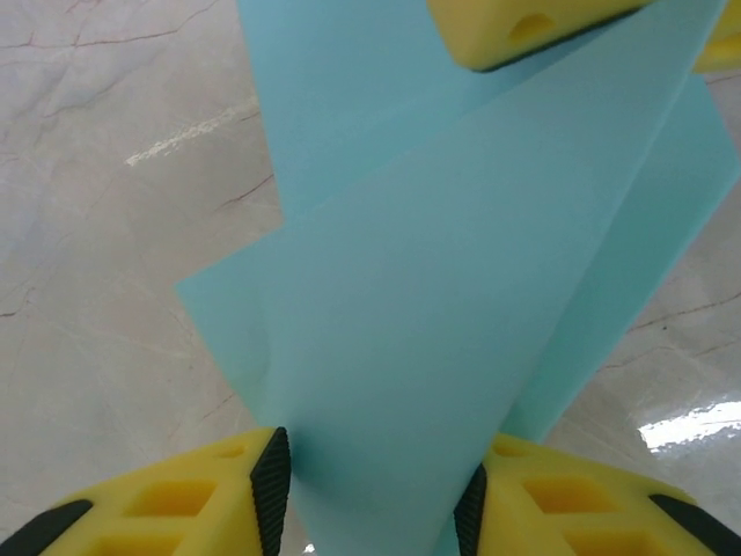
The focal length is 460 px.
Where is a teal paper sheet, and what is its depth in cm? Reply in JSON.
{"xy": [428, 280], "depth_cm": 8.4}
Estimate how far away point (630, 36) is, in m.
0.06
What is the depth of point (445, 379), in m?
0.08
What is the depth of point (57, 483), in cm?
11.8
